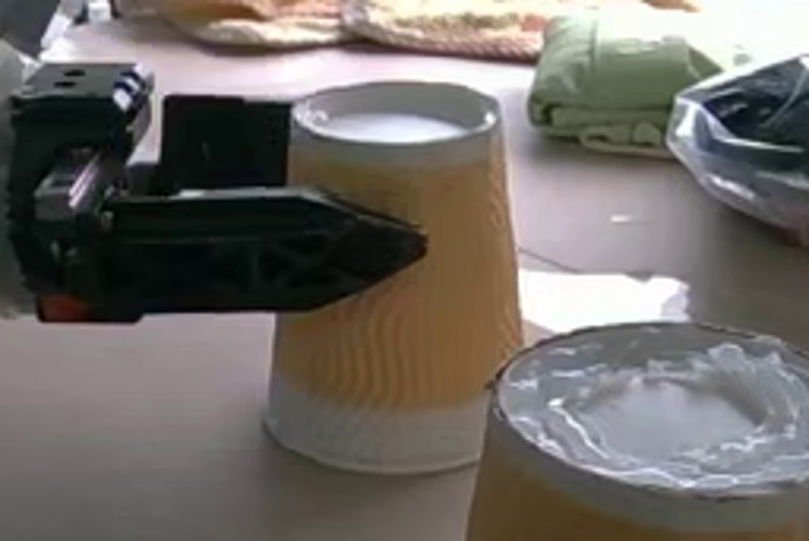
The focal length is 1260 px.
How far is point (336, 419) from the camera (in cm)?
32.4
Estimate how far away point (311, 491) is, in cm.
31.4
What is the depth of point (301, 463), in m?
0.33
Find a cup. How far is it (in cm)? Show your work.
Pixel: (383, 374)
Edge pixels: (385, 469), (419, 85)
Span in the image = √((419 − 385)² + (469 − 85)²) = 386 px
Physical span ≈ 9.9 cm
Depth = focal length × physical span ÷ span in the image = 1260 × 9.9 ÷ 386 = 32.3 cm
